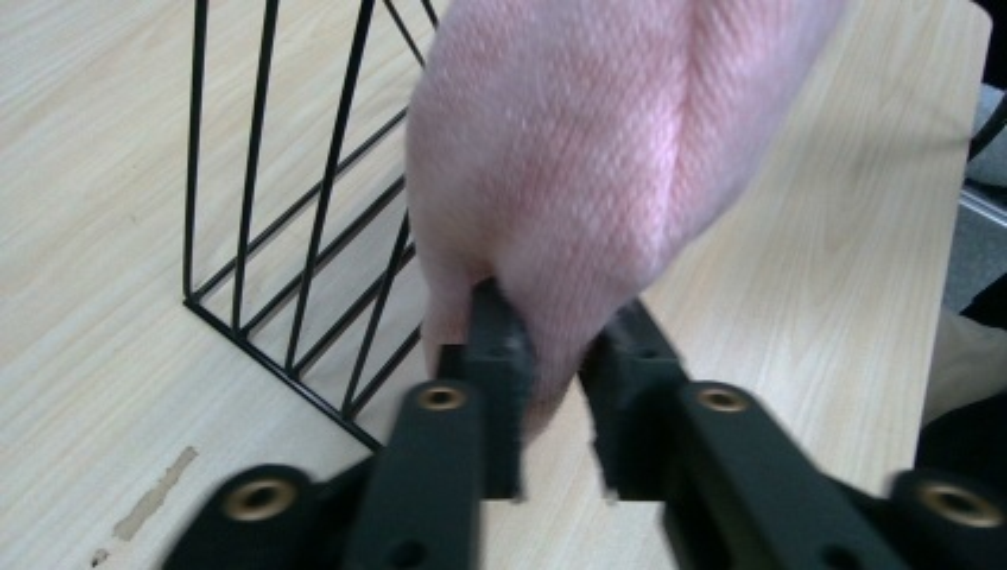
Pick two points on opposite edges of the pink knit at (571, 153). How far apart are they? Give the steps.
Physical size: about 5.5 cm
Edges: (426, 74), (705, 227)
Size in the image = sqrt((705 - 426)^2 + (227 - 74)^2) = 318 px
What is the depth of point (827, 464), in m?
0.248
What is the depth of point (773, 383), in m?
0.265
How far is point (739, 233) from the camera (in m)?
0.307
